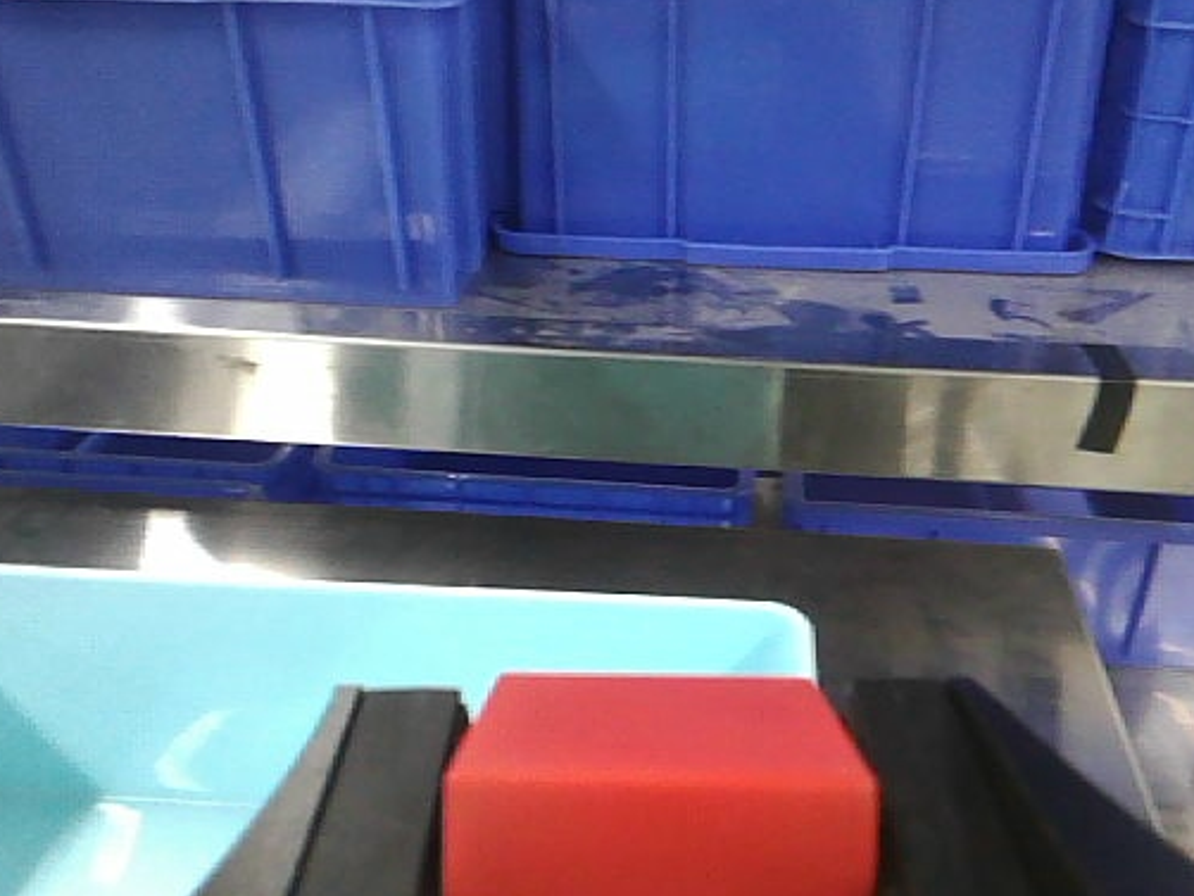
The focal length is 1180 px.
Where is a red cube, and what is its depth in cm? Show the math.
Position in the image: (662, 852)
Edge pixels: (443, 862), (878, 862)
Apparent size = 878 - 443 = 435 px
Actual size ~ 3.4 cm
Depth = focal length * actual size / apparent size = 1180 * 3.4 / 435 = 9.2 cm
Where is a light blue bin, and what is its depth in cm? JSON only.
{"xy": [177, 699], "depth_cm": 42.6}
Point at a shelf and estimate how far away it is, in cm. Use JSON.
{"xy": [650, 400], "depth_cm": 56.0}
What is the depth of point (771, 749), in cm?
9.8
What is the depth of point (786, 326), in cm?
59.8
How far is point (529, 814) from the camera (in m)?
0.091
